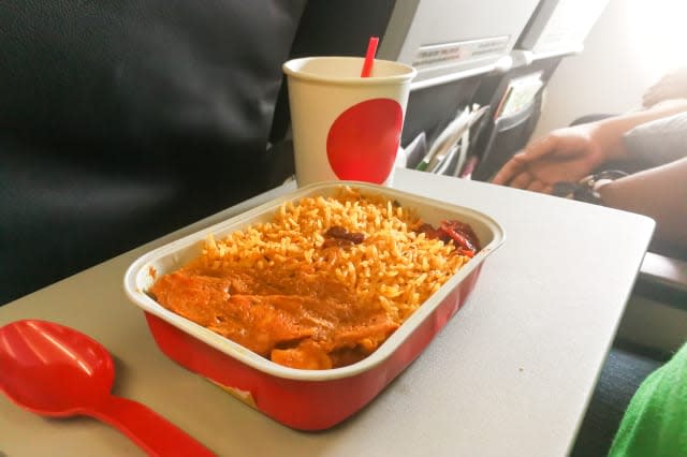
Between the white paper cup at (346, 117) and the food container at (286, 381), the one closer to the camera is the food container.
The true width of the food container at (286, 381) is 5.3 inches.
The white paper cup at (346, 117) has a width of 3.1 inches.
